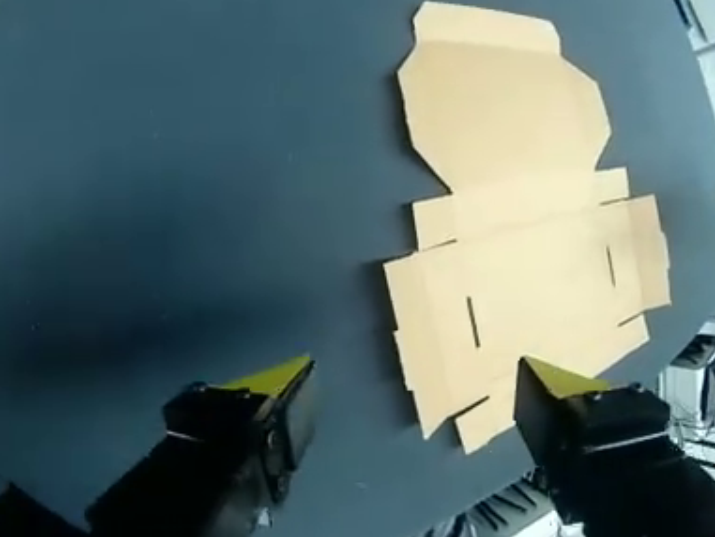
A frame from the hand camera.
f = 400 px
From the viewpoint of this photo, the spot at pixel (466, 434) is 30.6 cm away.
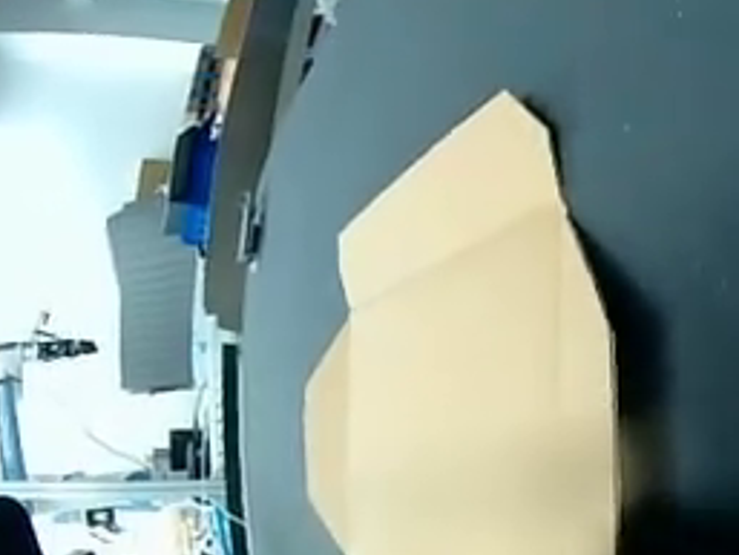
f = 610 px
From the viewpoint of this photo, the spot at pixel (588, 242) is 14.5 cm away.
